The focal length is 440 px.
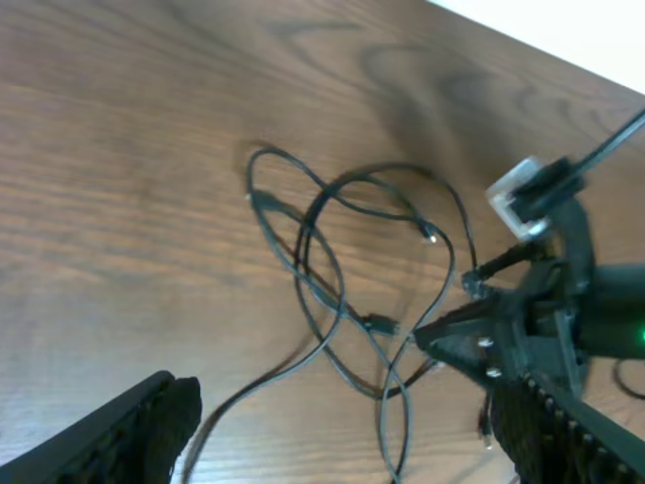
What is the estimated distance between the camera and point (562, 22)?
1.784 feet

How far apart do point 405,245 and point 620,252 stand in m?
0.40

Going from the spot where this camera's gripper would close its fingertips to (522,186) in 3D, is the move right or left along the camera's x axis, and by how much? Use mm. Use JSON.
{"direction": "right", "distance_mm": 109}

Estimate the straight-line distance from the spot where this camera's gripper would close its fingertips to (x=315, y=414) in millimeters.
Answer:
332

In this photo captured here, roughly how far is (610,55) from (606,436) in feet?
2.39

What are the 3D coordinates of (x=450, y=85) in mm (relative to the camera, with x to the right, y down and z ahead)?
(156, -190, 520)

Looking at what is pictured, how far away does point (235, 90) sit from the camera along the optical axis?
1.327 ft

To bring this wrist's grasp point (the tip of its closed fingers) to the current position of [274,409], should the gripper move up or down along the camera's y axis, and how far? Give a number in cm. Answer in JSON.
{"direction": "down", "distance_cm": 11.4}

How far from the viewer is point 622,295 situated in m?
0.23

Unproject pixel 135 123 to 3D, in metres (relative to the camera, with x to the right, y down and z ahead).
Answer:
(-0.152, -0.097, 0.365)

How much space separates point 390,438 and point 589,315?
26.3cm

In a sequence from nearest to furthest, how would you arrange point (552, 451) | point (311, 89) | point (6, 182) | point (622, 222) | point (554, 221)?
1. point (552, 451)
2. point (554, 221)
3. point (6, 182)
4. point (311, 89)
5. point (622, 222)

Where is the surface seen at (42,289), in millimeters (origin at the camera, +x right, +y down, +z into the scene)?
(-202, 35, 326)

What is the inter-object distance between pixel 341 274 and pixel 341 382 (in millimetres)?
103

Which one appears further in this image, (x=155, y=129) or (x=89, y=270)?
(x=155, y=129)

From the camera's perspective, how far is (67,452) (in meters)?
0.06

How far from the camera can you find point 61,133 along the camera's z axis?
0.34 metres

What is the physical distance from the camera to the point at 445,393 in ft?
1.53

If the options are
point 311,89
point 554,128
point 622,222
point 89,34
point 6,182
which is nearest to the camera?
point 6,182

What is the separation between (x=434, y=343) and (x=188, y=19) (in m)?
0.34

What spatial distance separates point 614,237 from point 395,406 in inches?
17.63

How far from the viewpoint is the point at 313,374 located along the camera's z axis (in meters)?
0.41

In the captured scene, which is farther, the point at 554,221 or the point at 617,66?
the point at 617,66

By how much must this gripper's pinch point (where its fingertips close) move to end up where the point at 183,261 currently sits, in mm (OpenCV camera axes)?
(-119, -18, 273)

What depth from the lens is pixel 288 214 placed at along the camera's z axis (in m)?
0.41

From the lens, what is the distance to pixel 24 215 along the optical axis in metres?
0.33
